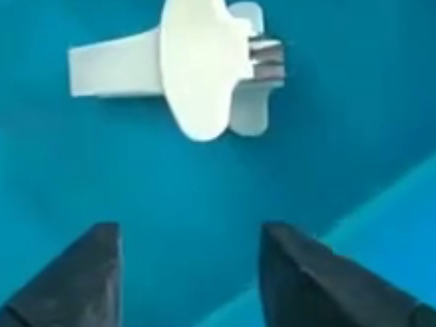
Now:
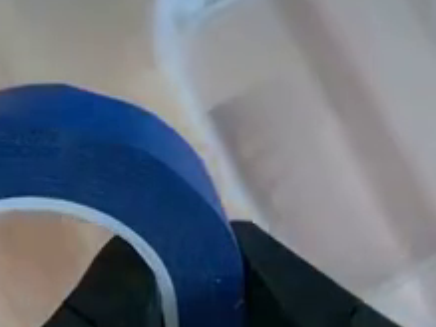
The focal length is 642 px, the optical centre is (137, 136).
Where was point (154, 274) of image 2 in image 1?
on the gripper
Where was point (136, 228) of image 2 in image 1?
moved
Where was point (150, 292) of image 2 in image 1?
on the gripper
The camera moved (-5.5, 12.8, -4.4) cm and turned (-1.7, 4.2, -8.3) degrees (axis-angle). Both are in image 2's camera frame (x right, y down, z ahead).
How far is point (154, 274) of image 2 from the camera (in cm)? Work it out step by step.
Same point in image 1: it moves with the camera, so can't triangulate
Estimated depth ≈ 8.5 cm
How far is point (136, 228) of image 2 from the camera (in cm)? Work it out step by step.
Same point in image 1: it moved, so can't triangulate
Estimated depth ≈ 8.5 cm
